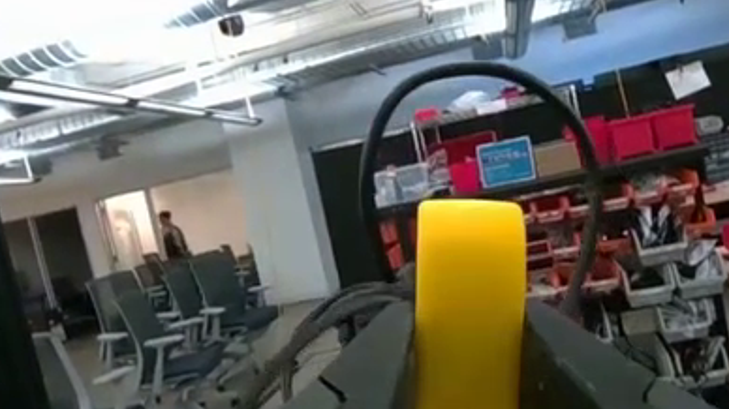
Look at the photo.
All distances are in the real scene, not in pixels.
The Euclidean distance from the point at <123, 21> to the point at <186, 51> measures 0.70 meters.
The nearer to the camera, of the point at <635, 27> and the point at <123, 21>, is the point at <123, 21>.
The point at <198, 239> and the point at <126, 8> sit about 2.06 meters from each other.
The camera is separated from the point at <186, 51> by 4.67 meters.
